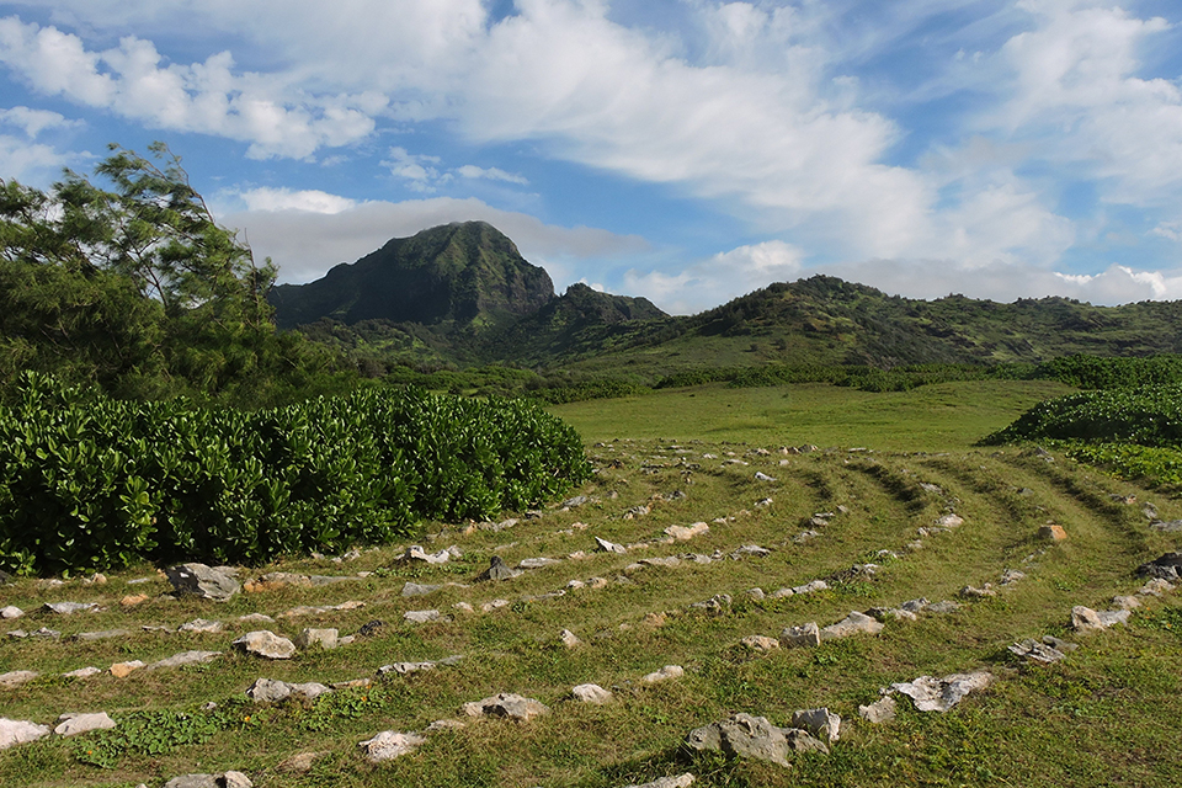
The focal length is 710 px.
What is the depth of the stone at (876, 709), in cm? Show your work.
Endpoints: (858, 715), (895, 703)
Real size ≈ 29.4 cm
Size in the image = √((895 - 858)² + (715 - 703)²) = 39 px
Distance = focal length × real size / size in the image = 710 × 29.4 / 39 = 535.2 cm
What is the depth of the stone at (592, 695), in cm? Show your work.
Endpoints: (572, 689), (612, 698)
Real size ≈ 33.8 cm
Size in the image = √((612 - 572)² + (698 - 689)²) = 41 px
Distance = focal length × real size / size in the image = 710 × 33.8 / 41 = 585.3 cm
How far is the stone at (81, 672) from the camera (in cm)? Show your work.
Endpoints: (65, 677), (100, 669)
Real size ≈ 32.8 cm
Size in the image = √((100 - 65)² + (677 - 669)²) = 36 px
Distance = focal length × real size / size in the image = 710 × 32.8 / 36 = 646.9 cm
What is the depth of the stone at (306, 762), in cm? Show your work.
Endpoints: (279, 763), (329, 754)
Real size ≈ 33.6 cm
Size in the image = √((329 - 279)² + (763 - 754)²) = 51 px
Distance = focal length × real size / size in the image = 710 × 33.6 / 51 = 467.8 cm
